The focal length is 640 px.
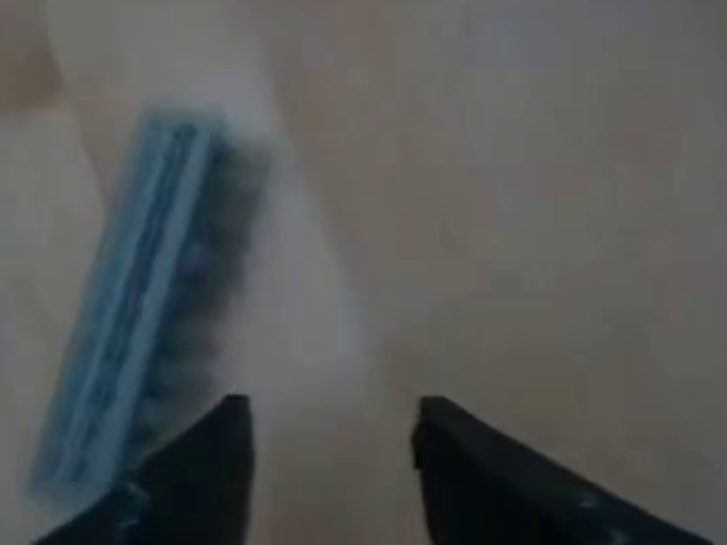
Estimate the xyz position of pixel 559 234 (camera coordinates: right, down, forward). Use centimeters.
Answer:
(3.9, -0.8, 13.9)

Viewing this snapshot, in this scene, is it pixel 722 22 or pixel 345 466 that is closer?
pixel 345 466

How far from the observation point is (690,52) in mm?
149

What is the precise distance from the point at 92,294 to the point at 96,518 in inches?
3.11

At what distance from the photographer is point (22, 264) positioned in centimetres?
13.5

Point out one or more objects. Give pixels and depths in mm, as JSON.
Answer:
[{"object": "bar", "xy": [131, 300], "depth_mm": 128}]

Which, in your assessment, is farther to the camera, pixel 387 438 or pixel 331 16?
pixel 331 16

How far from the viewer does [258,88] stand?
146mm

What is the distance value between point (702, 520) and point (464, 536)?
0.067m

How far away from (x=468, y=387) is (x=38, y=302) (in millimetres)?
94

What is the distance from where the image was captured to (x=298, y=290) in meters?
0.135

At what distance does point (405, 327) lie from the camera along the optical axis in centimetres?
13.4

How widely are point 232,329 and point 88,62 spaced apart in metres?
0.074

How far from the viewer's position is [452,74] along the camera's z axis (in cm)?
14.7

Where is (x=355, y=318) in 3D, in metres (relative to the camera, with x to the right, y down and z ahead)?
(-0.002, 0.010, 0.134)

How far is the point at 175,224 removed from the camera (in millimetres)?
131

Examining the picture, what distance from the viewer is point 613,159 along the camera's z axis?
0.470ft
